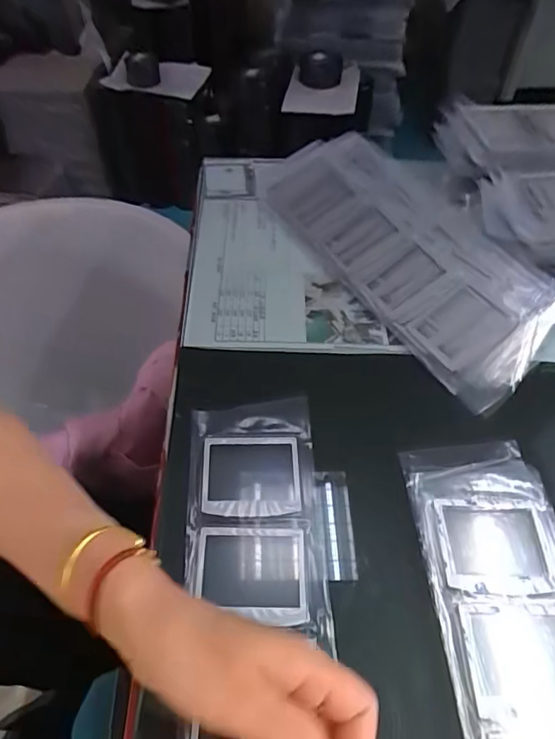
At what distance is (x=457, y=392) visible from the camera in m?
0.412

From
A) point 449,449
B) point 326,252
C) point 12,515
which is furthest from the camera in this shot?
point 326,252

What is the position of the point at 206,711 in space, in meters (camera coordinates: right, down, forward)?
(-0.030, 0.143, 0.204)

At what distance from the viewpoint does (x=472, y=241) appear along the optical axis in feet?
1.552

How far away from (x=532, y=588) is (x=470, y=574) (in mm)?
37

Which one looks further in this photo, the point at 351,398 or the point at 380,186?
the point at 380,186

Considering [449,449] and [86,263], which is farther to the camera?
[86,263]

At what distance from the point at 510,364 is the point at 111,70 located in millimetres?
1809

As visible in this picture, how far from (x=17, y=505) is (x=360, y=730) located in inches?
8.23

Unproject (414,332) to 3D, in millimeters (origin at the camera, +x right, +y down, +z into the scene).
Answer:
(115, -30, 441)

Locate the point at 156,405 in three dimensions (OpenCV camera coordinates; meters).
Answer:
(-0.149, 0.045, 0.627)

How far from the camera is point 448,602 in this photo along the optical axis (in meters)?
0.297

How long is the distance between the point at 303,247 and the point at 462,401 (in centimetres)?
21.8

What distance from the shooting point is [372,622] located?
29.9cm

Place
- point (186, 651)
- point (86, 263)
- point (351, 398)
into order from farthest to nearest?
point (86, 263)
point (351, 398)
point (186, 651)

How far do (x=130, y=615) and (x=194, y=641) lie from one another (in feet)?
0.103

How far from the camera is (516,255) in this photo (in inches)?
18.01

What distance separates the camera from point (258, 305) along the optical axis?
467 mm

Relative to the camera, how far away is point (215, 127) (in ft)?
5.885

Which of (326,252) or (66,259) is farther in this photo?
(66,259)

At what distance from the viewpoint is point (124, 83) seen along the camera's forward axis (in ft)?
5.556

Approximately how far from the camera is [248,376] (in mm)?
422

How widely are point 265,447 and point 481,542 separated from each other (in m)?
0.154
